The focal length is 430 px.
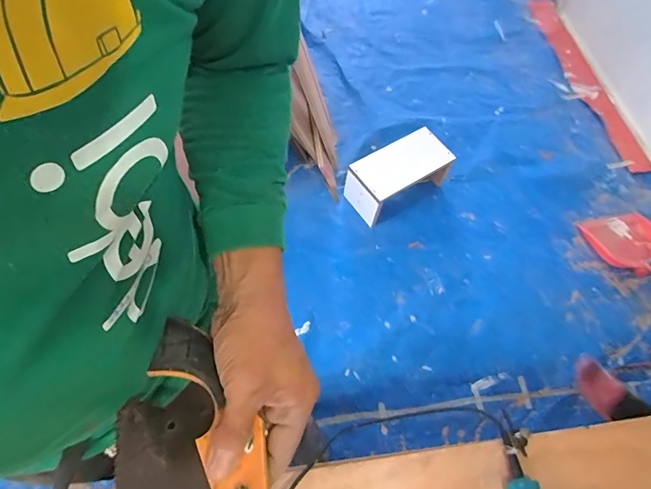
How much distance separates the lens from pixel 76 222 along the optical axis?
20.1 centimetres

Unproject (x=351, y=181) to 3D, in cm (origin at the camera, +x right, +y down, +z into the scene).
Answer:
(9.5, -22.8, 157.2)

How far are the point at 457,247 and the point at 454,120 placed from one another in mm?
657

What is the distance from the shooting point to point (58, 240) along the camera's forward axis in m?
0.202

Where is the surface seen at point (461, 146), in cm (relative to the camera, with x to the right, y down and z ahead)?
(58.6, -42.4, 187.6)

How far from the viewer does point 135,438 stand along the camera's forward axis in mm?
328

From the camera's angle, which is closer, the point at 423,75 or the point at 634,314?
the point at 634,314

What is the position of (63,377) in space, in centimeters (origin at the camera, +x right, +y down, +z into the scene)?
(-15.5, 7.9, 25.8)

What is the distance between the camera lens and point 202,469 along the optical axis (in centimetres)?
31.5

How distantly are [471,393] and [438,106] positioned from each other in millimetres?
1250

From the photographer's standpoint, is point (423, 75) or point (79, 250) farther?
point (423, 75)

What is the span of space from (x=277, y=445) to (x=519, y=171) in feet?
5.633

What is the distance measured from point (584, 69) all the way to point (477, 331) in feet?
4.912

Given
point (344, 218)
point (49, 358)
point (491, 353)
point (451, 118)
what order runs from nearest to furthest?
point (49, 358) < point (491, 353) < point (344, 218) < point (451, 118)

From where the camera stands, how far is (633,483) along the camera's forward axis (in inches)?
27.00

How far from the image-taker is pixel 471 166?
178.3 centimetres

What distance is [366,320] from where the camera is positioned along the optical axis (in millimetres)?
1444

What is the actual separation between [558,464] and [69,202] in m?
0.807

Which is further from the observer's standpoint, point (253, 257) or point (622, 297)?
point (622, 297)

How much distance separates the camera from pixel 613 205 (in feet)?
5.860

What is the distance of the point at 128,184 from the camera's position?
0.697ft

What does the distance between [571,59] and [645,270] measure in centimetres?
117.0

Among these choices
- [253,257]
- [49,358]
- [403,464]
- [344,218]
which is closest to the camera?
[49,358]
